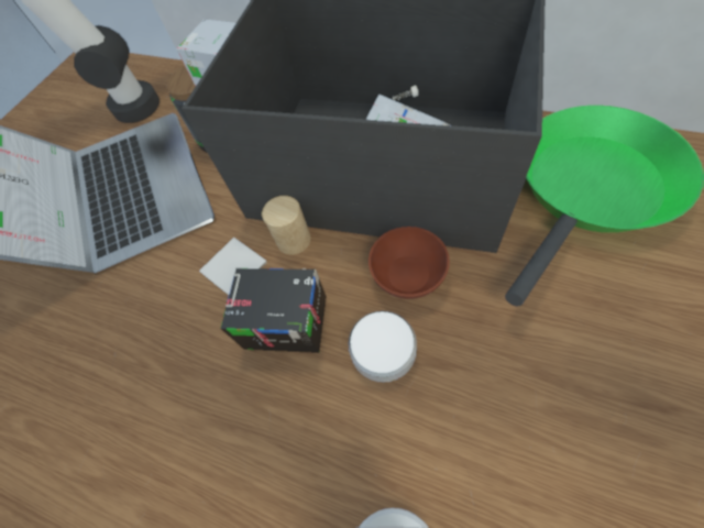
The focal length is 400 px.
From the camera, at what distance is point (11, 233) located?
0.571m

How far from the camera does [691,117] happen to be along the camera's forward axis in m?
0.905

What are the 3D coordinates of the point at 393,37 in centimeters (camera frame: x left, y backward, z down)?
(-6.6, -63.9, -36.4)

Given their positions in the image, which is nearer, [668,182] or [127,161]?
[668,182]

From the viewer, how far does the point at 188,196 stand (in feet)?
2.241

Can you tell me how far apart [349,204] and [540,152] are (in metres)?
0.341

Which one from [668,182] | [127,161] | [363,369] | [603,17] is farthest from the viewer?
[603,17]

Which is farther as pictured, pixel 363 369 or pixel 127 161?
pixel 127 161

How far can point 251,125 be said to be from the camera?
46.8 cm

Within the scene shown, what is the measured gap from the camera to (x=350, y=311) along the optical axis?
55.5 centimetres

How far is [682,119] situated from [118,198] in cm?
121.3

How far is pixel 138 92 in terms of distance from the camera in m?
0.799

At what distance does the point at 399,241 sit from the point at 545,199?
210mm

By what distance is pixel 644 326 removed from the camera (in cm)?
50.0

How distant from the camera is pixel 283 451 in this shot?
47.6cm

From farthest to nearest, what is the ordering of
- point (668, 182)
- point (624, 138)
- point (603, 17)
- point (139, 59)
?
point (139, 59), point (603, 17), point (624, 138), point (668, 182)

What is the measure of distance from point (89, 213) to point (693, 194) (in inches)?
36.66

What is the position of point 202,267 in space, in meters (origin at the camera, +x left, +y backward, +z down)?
(0.230, -0.613, 0.006)

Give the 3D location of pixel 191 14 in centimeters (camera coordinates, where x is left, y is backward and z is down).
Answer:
(46.5, -115.5, -72.4)

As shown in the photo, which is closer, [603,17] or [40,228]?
[40,228]

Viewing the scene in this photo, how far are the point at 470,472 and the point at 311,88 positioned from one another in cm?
68.6

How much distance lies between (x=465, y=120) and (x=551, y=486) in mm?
571

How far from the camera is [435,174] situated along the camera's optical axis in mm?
464
